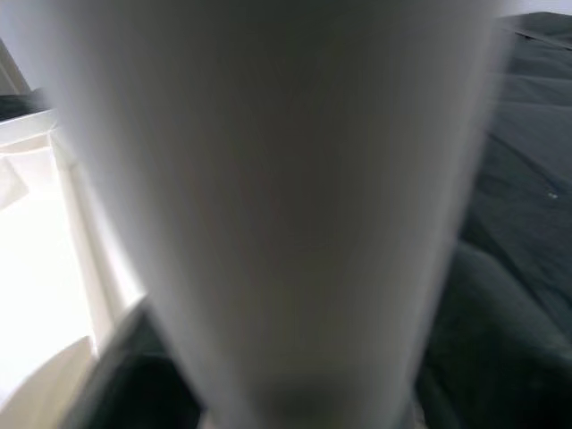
depth reading for point (x=396, y=98) ... 0.047 metres
depth at point (x=376, y=112) ... 0.046 metres
point (x=262, y=46) range from camera ... 0.040 metres
estimated 3D distance, point (x=396, y=98) to point (x=209, y=62) ... 0.024 metres
point (x=231, y=218) range from camera ... 0.049 metres
line length point (x=231, y=218) to point (x=376, y=112) ... 0.023 metres
